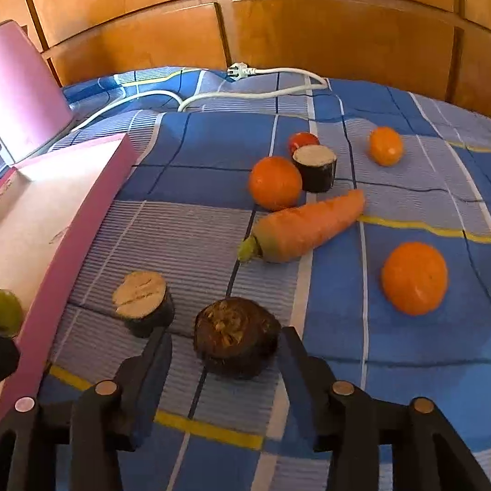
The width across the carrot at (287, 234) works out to 2.7 centimetres.
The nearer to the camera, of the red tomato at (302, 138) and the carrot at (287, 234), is the carrot.
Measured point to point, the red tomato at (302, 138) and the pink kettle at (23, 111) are 37.9 centimetres apart.
